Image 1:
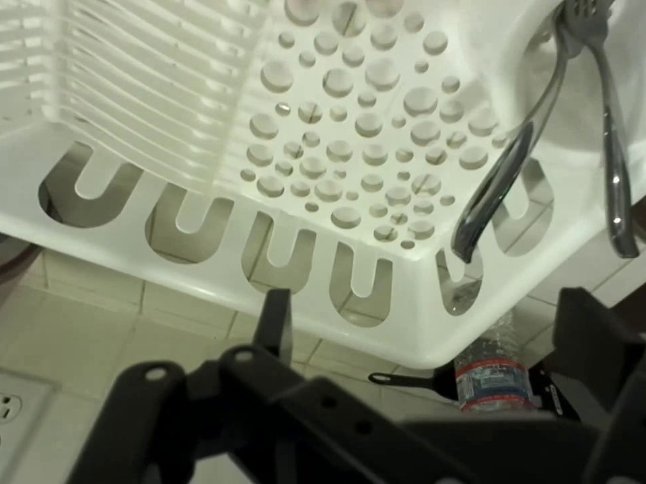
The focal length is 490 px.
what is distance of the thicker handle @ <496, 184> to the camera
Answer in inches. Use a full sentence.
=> The camera is separated from the thicker handle @ <496, 184> by 10.0 inches.
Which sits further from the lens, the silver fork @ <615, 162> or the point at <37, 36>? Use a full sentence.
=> Ranking the point at <37, 36> and the silver fork @ <615, 162> by depth, the farther comes out as the point at <37, 36>.
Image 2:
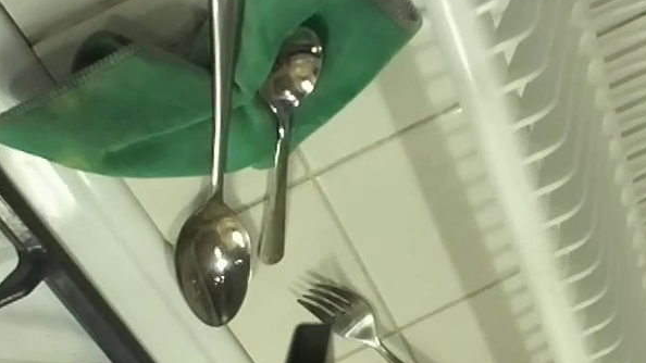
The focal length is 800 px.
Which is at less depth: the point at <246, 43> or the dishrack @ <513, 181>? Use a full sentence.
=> Between the point at <246, 43> and the dishrack @ <513, 181>, the one that comes first in depth is the dishrack @ <513, 181>.
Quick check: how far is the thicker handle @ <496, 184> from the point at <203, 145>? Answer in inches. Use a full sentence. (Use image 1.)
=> The point at <203, 145> lies at a distance from the thicker handle @ <496, 184> of about 10.1 inches.
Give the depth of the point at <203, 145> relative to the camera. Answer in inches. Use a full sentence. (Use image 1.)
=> The camera sees the point at <203, 145> at a depth of 16.4 inches.
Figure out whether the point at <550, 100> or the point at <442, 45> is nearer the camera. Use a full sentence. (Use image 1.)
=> Of the point at <442, 45> and the point at <550, 100>, the shallower in depth is the point at <550, 100>.
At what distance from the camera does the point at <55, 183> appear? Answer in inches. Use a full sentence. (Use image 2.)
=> The z-distance from the camera to the point at <55, 183> is 15.3 inches.
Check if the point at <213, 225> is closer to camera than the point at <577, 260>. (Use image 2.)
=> no
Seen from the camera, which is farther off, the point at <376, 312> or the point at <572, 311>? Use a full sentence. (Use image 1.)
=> Between the point at <376, 312> and the point at <572, 311>, the object deeper in the scene is the point at <376, 312>.
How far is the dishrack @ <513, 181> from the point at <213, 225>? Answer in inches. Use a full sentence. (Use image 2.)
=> In the real scene, the dishrack @ <513, 181> and the point at <213, 225> are separated by 6.2 inches, point to point.
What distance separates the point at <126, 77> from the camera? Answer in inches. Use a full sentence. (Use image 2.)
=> The point at <126, 77> lies at roughly 13.1 inches from the camera.
